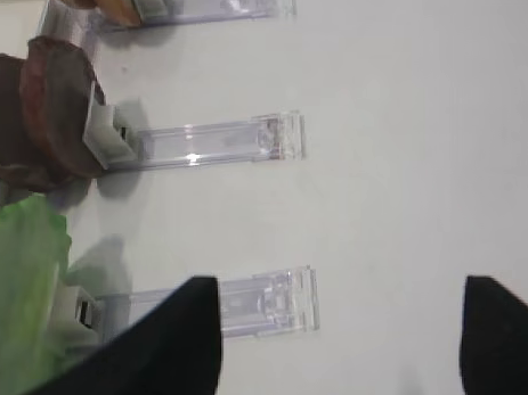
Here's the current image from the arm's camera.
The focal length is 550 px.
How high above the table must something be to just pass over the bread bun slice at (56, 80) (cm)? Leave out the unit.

9

